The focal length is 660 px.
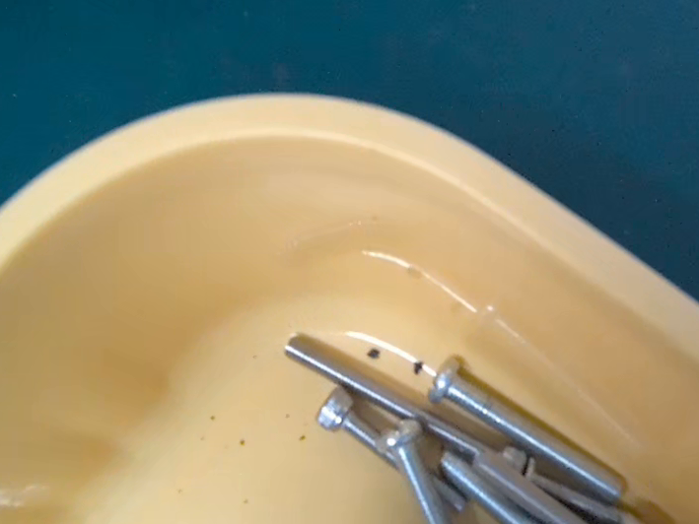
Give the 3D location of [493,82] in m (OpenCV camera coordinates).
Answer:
(0.036, -0.040, 0.169)

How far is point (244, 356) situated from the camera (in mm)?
148

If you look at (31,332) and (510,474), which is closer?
(31,332)

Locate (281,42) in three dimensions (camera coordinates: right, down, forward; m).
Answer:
(-0.016, -0.050, 0.175)

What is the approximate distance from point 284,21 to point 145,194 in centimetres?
9.0

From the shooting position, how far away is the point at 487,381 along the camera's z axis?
0.14m

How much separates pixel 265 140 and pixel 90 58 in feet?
0.32

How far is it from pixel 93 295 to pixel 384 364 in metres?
0.07

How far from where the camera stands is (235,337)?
0.480ft

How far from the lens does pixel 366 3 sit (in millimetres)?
177

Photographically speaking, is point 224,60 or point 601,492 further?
point 224,60

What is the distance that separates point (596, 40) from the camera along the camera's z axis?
0.17 metres

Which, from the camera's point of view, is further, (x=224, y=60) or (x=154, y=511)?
(x=224, y=60)

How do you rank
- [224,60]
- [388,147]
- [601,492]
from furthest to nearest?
[224,60] > [601,492] > [388,147]

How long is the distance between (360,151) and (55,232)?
4.4 cm

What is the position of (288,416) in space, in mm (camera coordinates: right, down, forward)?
(-13, 32, 146)

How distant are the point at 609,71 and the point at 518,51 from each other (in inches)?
0.90

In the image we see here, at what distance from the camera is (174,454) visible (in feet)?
0.47

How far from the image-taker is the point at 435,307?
0.14 metres

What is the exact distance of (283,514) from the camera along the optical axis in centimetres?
14.0

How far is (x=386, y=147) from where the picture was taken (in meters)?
0.10

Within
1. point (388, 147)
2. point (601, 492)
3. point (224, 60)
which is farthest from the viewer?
point (224, 60)

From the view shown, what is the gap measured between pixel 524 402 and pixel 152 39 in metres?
0.12
